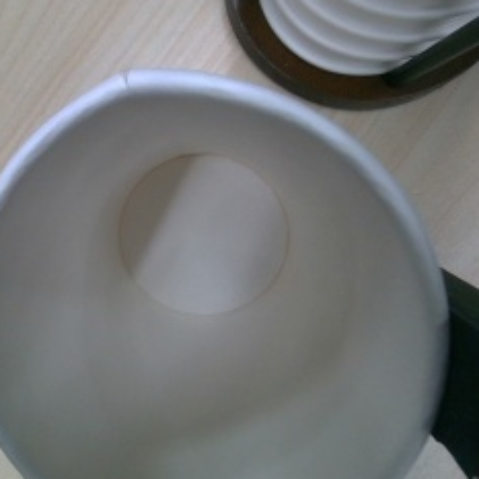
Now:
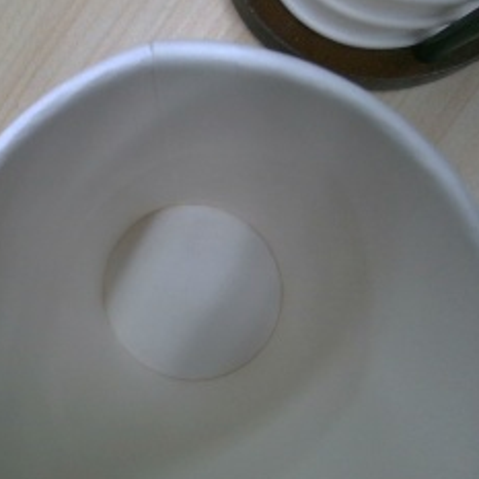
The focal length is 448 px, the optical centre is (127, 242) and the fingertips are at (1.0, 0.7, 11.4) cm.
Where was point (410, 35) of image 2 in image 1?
[379, 65]
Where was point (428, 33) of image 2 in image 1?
[395, 64]
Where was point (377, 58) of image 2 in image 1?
[353, 83]
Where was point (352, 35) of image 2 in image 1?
[332, 63]
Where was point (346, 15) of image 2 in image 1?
[326, 46]
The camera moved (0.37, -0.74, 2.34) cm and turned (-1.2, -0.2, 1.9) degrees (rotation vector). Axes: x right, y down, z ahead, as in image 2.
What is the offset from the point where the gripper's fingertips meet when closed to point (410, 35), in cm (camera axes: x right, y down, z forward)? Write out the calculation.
Match in image 1: (379, 65)
Lens distortion: small
Corrected for the turn = (379, 65) rotated by (1.2, 0.2, -1.9) degrees = (377, 45)
Disparity in x = 377 - 410 = -33 px
Pixels from centre = 377 - 127 = 250 px
Depth = (focal length × move right - pixels from centre × move ahead) / disparity = (448 × 0.37 - 250 × 2.34) / (-33) = (165.76 - 585) / (-33) = -419.24 / (-33) = 12.7 cm
Right of the camera = (x - centre x) × depth / focal length = (410 - 127) × 12.7 / 448 = 8.0 cm
Down from the camera = (y - centre y) × depth / focal length = (35 - 242) × 12.7 / 448 = -5.9 cm
Offset = (right, down, depth) - fingertips = (8.0, -5.9, 12.7) - (1.0, 0.7, 11.4) = (7.0, -6.6, 1.3) cm
Would the fingertips close on that exact spot? no
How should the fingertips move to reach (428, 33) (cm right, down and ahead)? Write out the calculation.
Match in image 1: (395, 64)
Lens distortion: small
Corrected for the turn = (395, 64) rotated by (1.2, 0.2, -1.9) degrees = (393, 44)
Disparity in x = 393 - 428 = -35 px
Pixels from centre = 393 - 127 = 266 px
Depth = (focal length × move right - pixels from centre × move ahead) / disparity = (448 × 0.37 - 266 × 2.34) / (-35) = (165.76 - 622.44) / (-35) = -456.68 / (-35) = 13.0 cm
Right of the camera = (x - centre x) × depth / focal length = (428 - 127) × 13.0 / 448 = 8.7 cm
Down from the camera = (y - centre y) × depth / focal length = (33 - 242) × 13.0 / 448 = -6.1 cm
Offset = (right, down, depth) - fingertips = (8.7, -6.1, 13.0) - (1.0, 0.7, 11.4) = (7.7, -6.8, 1.6) cm
Would the fingertips close on that exact spot? no
